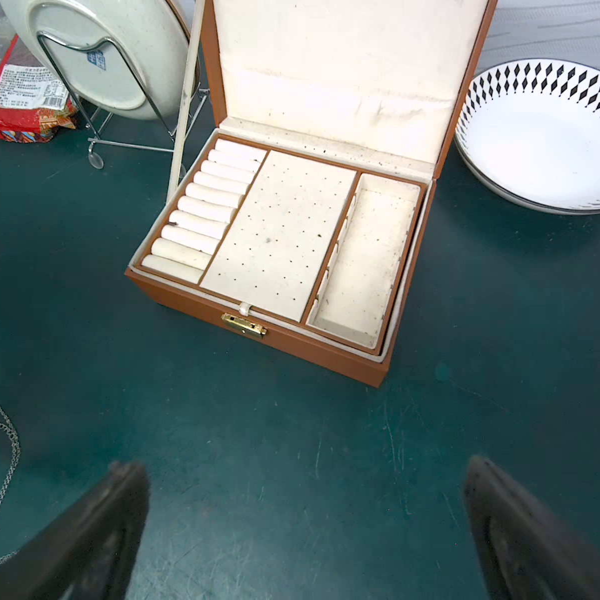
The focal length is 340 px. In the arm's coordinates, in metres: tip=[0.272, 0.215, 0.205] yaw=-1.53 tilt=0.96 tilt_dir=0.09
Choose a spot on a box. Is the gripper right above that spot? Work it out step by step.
Box: at (278, 233)
Where the gripper would land: (316, 487)
Error right in the picture ≈ -0.031 m
Error up in the picture ≈ 0.186 m
Picture right, in the arm's axes = (cos(yaw), sin(yaw)) = (cos(-1.53), sin(-1.53)) = (0.041, -0.999)
Picture up, in the arm's axes = (-sin(yaw), cos(yaw)) = (0.999, 0.041)
Move = error right · picture right + error up · picture up = -0.031 · (0.041, -0.999) + 0.186 · (0.999, 0.041) = (0.185, 0.039) m
Goal = tip + move = (0.272, 0.215) + (0.185, 0.039) = (0.457, 0.254) m
Distance to move = √(0.185² + 0.039²) = 0.189 m
Lined up (within 0.02 m)? 0.189 ≥ 0.02, so no
